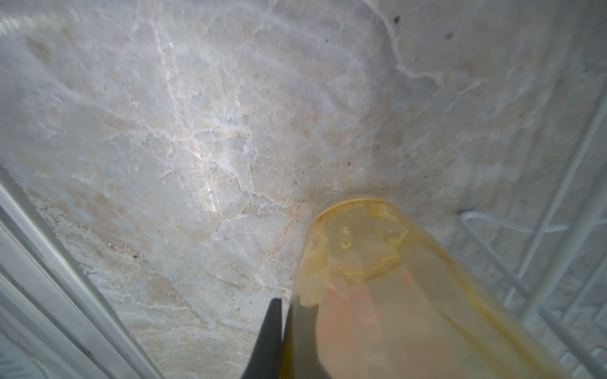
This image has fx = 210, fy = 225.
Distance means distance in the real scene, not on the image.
how far is it point (175, 349) to point (151, 197)

The estimated distance from point (151, 197) to point (175, 349) is 6.0 inches.

Point (302, 28) is how far from the camera?

Relative to the camera, point (302, 28) sits at a depth of 3.6 inches.

Can you tell if point (412, 98) is more than 9.4 inches away from the camera?

No.

Does the gap between the lens and point (230, 65) exceed 2 inches?

Yes.

Depth reading at point (151, 197)?

Point (151, 197) is at a depth of 4.9 inches.

Which sits closer to the camera, point (500, 145) or point (175, 349), in this frame?

Looking at point (500, 145) and point (175, 349), the camera sits closer to point (500, 145).

Please determine how far apart point (209, 95) and point (500, 145) are.

As the crow flies, point (209, 95) to point (500, 145) is 6.3 inches.

Check: point (209, 95) nearer than 1.7 inches to camera?

No.

